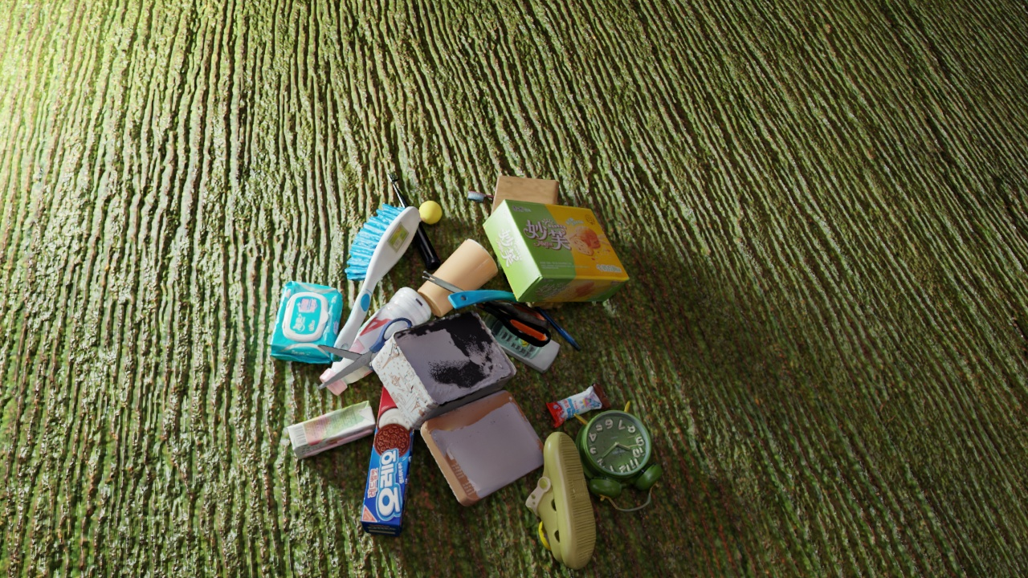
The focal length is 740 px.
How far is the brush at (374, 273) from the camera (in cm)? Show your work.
Opposite edges: (415, 206), (334, 345)
Actual size parallel to the image plane ≈ 25.8 cm
Size in pixels = √((415 − 334)² + (345 − 206)²) = 161 px
Distance = focal length × actual size / size in pixels = 740 × 25.8 / 161 = 118.6 cm
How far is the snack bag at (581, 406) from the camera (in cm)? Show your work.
Opposite edges: (551, 415), (604, 394)
Actual size parallel to the image plane ≈ 9.0 cm
Size in pixels = √((604 − 551)² + (415 − 394)²) = 57 px
Distance = focal length × actual size / size in pixels = 740 × 9.0 / 57 = 116.8 cm
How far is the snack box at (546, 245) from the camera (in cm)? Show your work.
Opposite edges: (483, 224), (628, 279)
Actual size parallel to the image plane ≈ 25.4 cm
Size in pixels = √((628 − 483)² + (279 − 224)²) = 155 px
Distance = focal length × actual size / size in pixels = 740 × 25.4 / 155 = 121.3 cm
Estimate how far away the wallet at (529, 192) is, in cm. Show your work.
Opposite edges: (494, 193), (558, 198)
Actual size parallel to the image plane ≈ 11.4 cm
Size in pixels = √((558 − 494)² + (198 − 193)²) = 64 px
Distance = focal length × actual size / size in pixels = 740 × 11.4 / 64 = 131.8 cm
